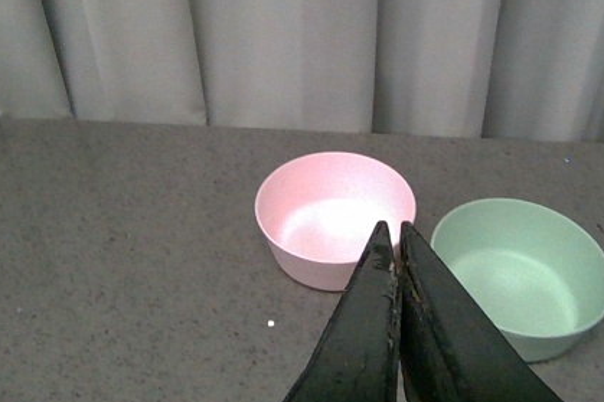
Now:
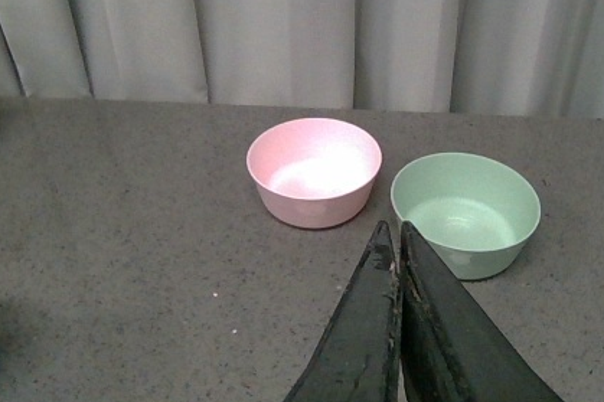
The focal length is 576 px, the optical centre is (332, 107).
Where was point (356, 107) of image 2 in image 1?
[376, 130]
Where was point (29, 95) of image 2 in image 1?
[0, 115]
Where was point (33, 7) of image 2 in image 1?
[2, 18]
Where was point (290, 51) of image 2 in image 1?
[301, 68]
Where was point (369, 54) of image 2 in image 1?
[391, 70]
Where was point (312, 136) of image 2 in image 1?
[330, 173]
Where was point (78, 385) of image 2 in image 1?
out of view
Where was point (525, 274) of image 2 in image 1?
[593, 353]
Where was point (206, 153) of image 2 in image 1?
[205, 189]
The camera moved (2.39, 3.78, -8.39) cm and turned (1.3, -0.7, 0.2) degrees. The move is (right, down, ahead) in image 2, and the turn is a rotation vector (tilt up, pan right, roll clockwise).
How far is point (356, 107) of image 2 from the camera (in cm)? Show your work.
In image 1: (376, 130)
Lens distortion: small
With the camera's turn undone = (376, 130) rotated by (-1.3, 0.7, -0.2) degrees = (383, 143)
Disparity in y = 143 - 107 = 36 px
Pixels from centre = 143 - 107 = 36 px
Depth = (focal length × move down - pixels from centre × move ahead) / disparity = (576 × 3.78 - 36 × (-8.39)) / 36 = (2177.28 - (-302.04)) / 36 = 2479.32 / 36 = 68.9 cm
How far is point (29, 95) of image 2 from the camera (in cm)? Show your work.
In image 1: (0, 115)
Lens distortion: small
With the camera's turn undone = (0, 115) rotated by (-1.3, 0.7, -0.2) degrees = (9, 129)
Disparity in y = 129 - 95 = 34 px
Pixels from centre = 129 - 107 = 22 px
Depth = (focal length × move down - pixels from centre × move ahead) / disparity = (576 × 3.78 - 22 × (-8.39)) / 34 = (2177.28 - (-184.58)) / 34 = 2361.86 / 34 = 69.5 cm
